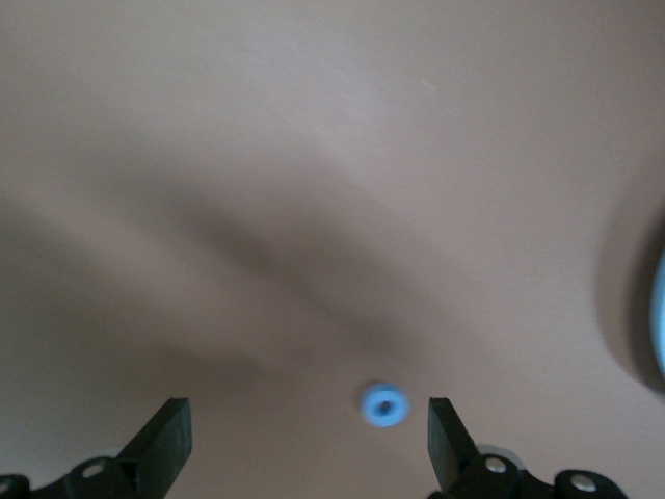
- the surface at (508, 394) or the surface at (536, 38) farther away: The surface at (508, 394).
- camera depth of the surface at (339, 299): 22.7 cm.
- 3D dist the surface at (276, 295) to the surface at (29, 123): 15.0 cm.
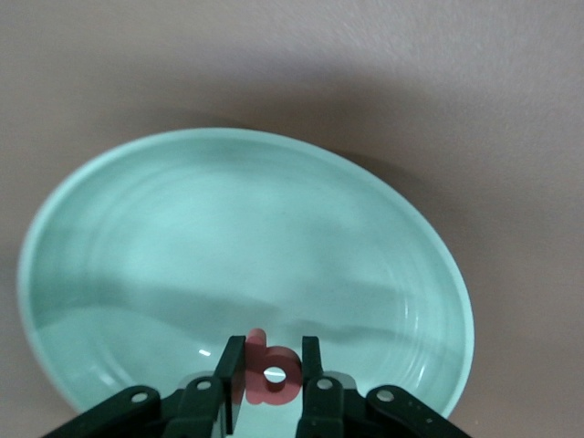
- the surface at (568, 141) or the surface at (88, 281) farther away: The surface at (88, 281).
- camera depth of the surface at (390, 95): 13.0 cm.
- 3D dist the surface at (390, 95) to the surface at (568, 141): 6.9 cm.
